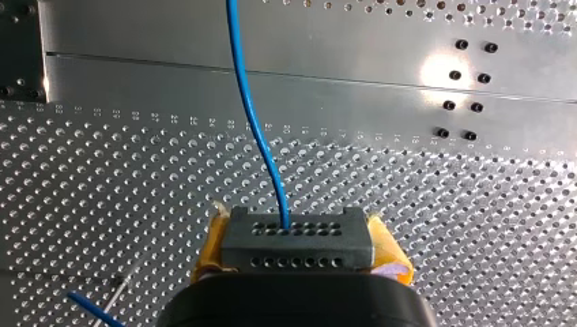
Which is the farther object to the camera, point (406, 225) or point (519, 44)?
point (406, 225)

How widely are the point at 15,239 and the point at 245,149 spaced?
29.1 cm

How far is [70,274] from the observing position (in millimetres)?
492

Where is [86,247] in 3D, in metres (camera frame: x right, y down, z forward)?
(-0.238, 0.084, 0.481)

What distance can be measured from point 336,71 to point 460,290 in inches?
12.03

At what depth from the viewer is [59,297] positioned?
502 mm

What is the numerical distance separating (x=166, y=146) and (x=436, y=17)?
30.6 centimetres

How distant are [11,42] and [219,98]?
21.0 cm

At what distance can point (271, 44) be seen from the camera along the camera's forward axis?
1.351 ft

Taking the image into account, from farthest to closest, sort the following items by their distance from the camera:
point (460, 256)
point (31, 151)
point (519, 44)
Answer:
point (460, 256), point (31, 151), point (519, 44)

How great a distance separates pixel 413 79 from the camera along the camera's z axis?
42.3 cm

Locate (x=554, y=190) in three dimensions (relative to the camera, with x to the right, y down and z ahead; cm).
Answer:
(29.7, 1.7, 46.2)

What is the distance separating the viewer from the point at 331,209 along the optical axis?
1.541 feet

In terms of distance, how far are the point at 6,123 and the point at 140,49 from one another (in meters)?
0.17

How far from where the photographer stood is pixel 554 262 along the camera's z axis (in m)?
0.49

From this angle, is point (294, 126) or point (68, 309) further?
point (68, 309)

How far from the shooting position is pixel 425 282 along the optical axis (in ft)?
1.63

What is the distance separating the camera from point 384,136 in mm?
442

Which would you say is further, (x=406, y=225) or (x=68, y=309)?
(x=68, y=309)

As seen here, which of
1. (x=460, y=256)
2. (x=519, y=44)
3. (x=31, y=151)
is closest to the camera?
(x=519, y=44)

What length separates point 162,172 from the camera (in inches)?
17.83

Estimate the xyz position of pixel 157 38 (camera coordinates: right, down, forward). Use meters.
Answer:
(-0.133, -0.135, 0.410)

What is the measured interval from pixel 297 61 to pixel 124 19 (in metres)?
0.17
